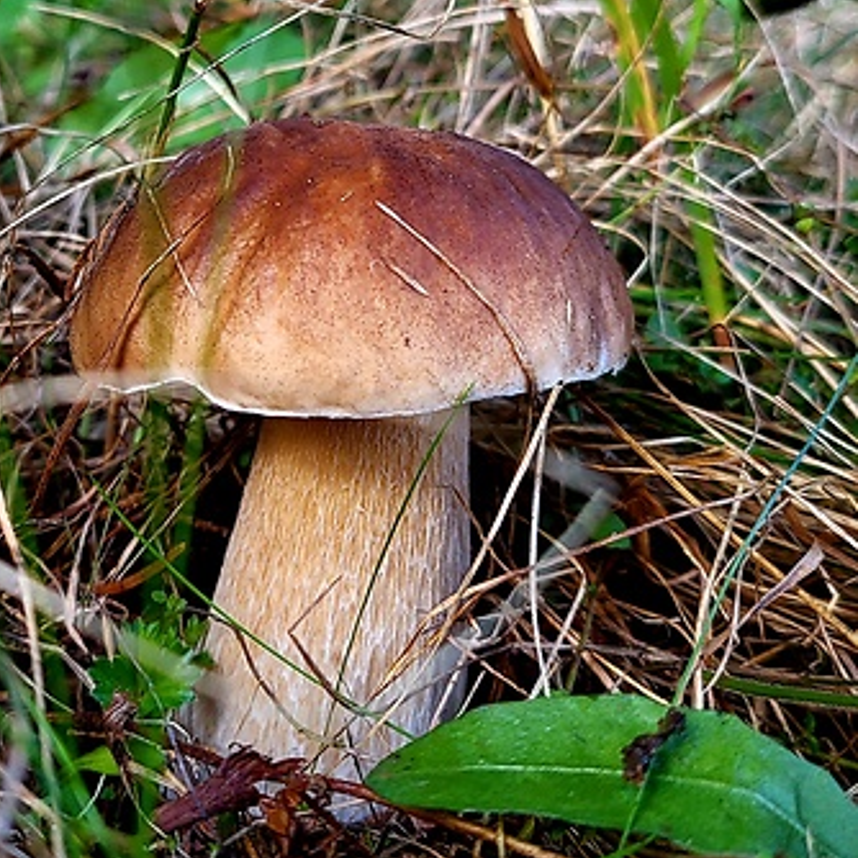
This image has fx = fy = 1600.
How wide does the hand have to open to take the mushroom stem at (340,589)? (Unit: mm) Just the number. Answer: 41
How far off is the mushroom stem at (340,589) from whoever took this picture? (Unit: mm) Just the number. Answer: 261
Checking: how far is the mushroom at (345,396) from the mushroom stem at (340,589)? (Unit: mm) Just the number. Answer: 52
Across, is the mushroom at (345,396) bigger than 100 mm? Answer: No
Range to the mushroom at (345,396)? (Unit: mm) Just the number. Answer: 222
